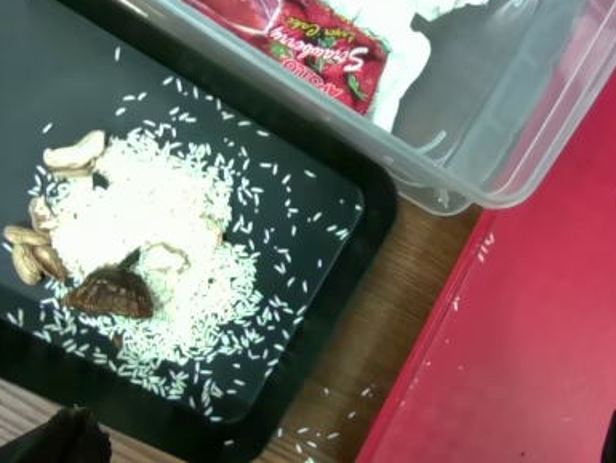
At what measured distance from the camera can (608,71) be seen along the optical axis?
22.2 cm

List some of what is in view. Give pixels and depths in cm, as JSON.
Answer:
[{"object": "red-and-white wrapper", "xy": [292, 44], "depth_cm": 28.1}]

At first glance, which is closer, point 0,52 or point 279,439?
point 0,52

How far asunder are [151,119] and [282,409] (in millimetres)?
180

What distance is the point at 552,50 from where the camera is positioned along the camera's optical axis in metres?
0.312

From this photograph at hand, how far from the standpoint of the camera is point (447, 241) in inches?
12.78

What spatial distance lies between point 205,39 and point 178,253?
114mm

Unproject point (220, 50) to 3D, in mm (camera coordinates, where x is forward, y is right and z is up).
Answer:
(274, -44, 92)

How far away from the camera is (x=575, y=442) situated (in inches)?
13.35

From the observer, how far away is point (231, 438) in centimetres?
31.0

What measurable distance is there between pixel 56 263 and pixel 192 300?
74 millimetres

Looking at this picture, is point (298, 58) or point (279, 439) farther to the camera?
point (279, 439)

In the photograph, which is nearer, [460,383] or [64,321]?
[64,321]

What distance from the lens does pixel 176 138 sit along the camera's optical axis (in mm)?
300

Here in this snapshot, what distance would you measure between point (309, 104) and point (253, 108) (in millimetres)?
34

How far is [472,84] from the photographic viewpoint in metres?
0.313

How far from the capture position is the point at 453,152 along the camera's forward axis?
0.312 meters

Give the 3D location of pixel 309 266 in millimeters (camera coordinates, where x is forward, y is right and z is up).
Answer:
(313, 2, -21)
